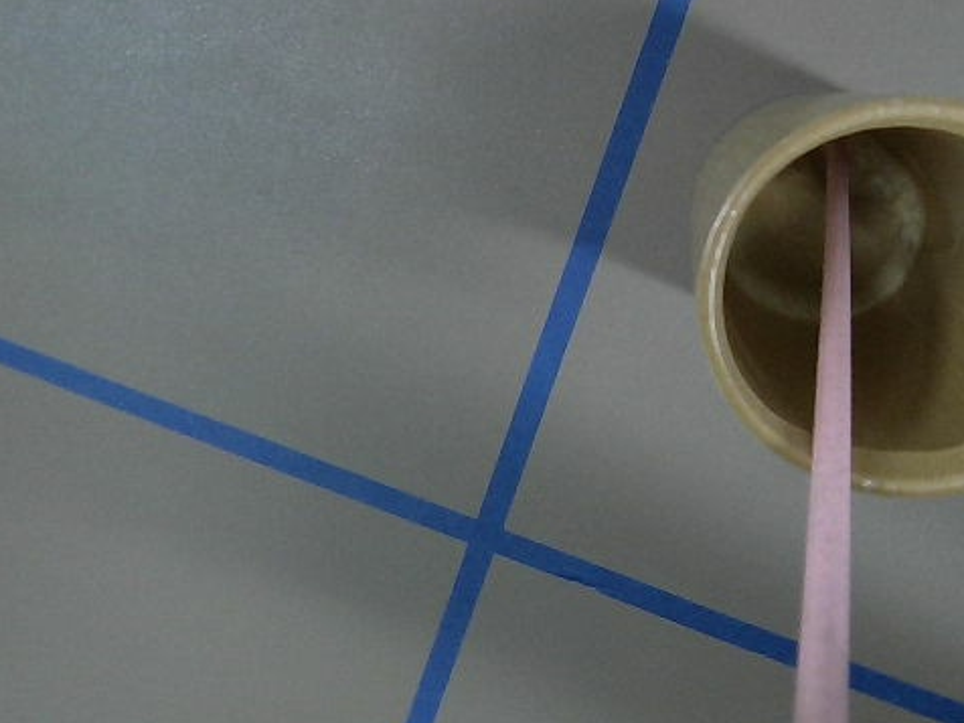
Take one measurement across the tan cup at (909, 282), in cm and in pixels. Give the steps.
Real span: about 7.9 cm
Opposite edges: (909, 98), (909, 493)
Span in the image = 493 - 98 = 395 px
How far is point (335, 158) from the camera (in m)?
0.323
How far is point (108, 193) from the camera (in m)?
0.335
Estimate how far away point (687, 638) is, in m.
0.338
